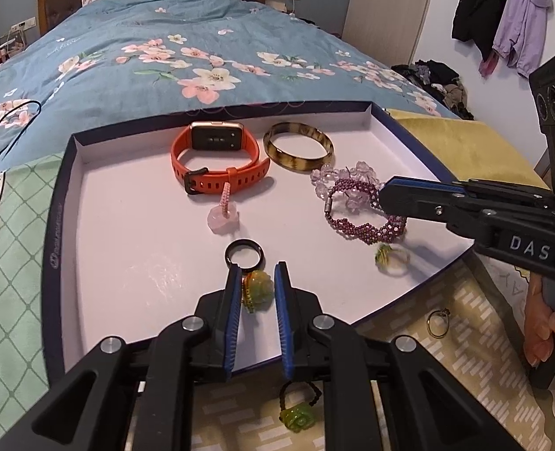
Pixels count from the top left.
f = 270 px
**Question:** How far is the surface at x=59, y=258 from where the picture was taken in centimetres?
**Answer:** 10.9

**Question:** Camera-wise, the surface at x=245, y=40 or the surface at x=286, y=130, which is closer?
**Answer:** surface at x=286, y=130

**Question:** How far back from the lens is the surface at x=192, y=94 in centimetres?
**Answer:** 38.1

